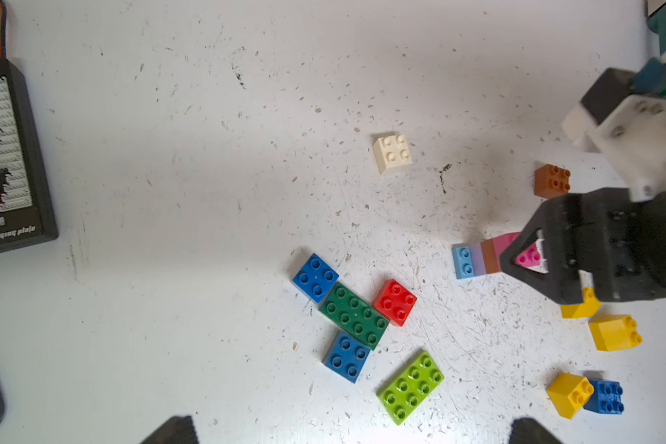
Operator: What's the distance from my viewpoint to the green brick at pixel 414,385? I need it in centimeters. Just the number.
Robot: 31.0
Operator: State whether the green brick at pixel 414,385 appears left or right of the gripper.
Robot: right
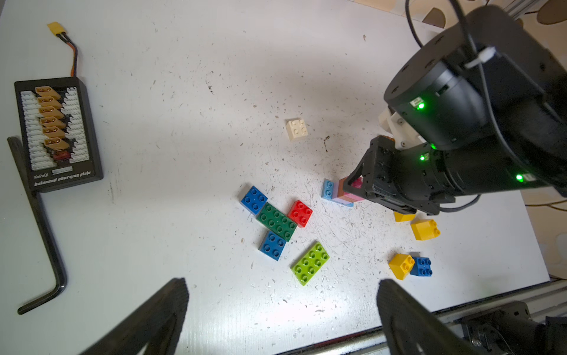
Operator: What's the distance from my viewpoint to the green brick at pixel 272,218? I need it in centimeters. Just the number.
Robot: 32.1
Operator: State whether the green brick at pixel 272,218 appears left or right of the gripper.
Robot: left
